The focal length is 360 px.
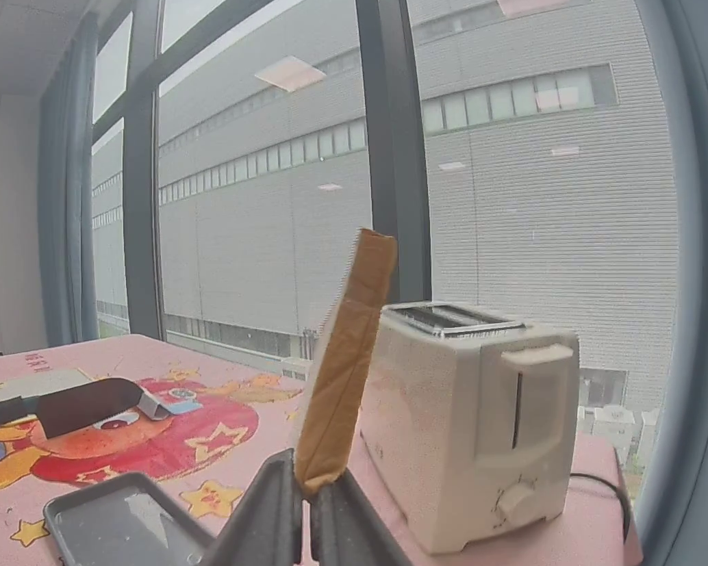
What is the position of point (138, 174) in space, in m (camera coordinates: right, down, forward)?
(-1.120, -0.573, 1.608)

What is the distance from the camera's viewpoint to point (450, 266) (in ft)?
2.66

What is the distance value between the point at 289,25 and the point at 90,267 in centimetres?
194.2

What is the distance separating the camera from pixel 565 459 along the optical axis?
23.7 centimetres

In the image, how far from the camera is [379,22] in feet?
2.47

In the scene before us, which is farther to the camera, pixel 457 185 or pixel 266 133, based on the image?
pixel 266 133

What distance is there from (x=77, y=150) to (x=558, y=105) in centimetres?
257.3

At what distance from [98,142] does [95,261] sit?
87.3 cm

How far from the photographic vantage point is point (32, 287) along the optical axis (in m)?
2.73

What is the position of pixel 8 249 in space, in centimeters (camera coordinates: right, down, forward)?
(-337.8, -32.1, 251.5)

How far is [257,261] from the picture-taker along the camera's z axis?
1.16 metres

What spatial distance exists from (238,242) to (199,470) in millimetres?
982

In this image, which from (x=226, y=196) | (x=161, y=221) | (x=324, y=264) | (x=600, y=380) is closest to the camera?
(x=600, y=380)

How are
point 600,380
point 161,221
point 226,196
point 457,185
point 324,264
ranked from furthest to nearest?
point 161,221, point 226,196, point 324,264, point 457,185, point 600,380

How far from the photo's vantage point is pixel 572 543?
21.2 centimetres

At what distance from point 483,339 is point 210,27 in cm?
165.5

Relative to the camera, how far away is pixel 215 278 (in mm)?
1319

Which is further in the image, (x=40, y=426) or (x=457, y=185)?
(x=457, y=185)

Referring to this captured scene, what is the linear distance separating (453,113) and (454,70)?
0.348ft

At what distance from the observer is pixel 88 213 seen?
191.5cm

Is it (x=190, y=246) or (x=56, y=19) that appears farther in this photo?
(x=56, y=19)

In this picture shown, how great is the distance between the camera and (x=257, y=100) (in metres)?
1.11

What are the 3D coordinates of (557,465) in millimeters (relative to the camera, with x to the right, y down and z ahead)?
(156, 136, 234)
